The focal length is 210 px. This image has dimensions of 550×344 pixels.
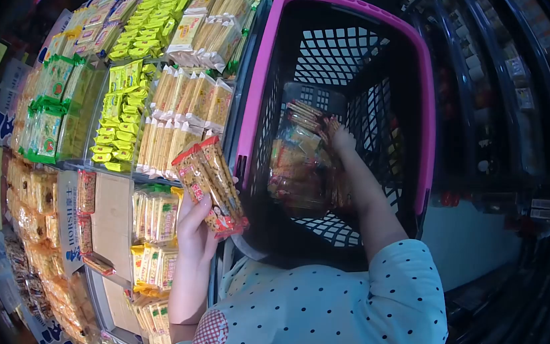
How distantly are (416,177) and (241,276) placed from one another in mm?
406

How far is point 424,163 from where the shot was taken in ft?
1.09

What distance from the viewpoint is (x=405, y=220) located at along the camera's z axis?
36.4cm

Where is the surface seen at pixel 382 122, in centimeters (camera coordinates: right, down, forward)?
(61.6, -28.9, 105.0)

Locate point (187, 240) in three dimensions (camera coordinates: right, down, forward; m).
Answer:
(-0.106, 0.083, 0.224)

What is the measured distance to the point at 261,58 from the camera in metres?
0.31

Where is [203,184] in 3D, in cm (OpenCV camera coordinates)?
(-8.2, 1.4, 22.6)

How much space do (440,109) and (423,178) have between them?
573 mm

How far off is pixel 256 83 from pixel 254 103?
0.04 meters

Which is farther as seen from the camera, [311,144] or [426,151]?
[311,144]

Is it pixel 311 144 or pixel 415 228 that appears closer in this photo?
pixel 415 228

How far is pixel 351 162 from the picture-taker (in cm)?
45.6

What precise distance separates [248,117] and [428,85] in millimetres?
391

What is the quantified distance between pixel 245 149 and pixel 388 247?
0.809ft

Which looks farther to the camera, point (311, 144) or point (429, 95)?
point (311, 144)

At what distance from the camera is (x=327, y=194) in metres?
0.60

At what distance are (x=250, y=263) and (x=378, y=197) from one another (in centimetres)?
27.3

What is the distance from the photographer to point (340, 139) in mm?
547

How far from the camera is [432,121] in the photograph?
325 mm

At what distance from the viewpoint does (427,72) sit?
0.33 metres

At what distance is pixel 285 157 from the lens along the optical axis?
625mm
